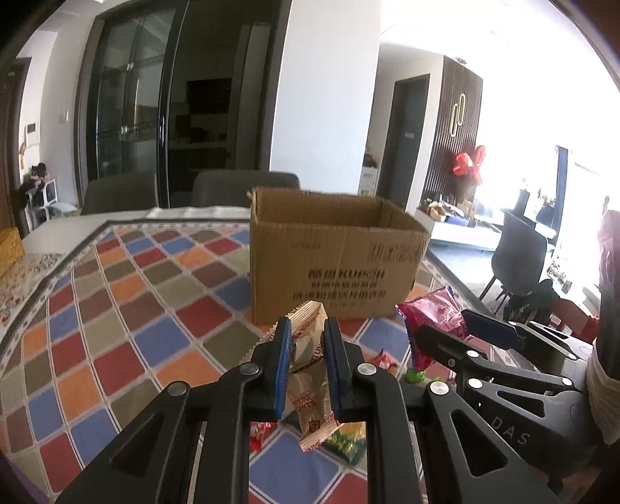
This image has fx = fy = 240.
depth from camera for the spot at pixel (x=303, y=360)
0.12 m
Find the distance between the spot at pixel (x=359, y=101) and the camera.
1.21 m
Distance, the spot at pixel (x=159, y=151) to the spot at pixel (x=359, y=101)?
1.34 m
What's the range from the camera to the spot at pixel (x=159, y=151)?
1.24 m
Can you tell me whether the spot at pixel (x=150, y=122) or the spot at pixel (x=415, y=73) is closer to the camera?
the spot at pixel (x=150, y=122)
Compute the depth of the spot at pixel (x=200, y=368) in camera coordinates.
0.24 m
